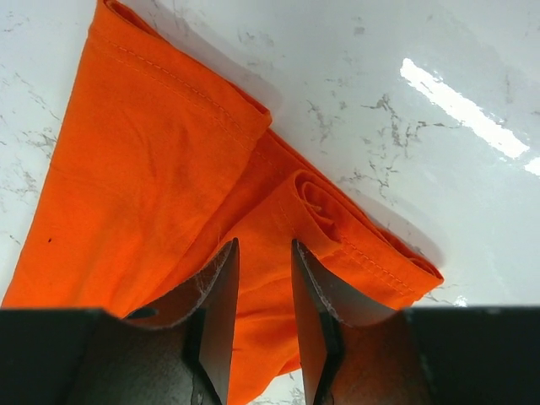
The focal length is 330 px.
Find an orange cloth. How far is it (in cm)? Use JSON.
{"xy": [170, 164], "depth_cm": 17.1}
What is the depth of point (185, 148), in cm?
16.4
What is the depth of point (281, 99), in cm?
14.9
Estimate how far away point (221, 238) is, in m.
0.184
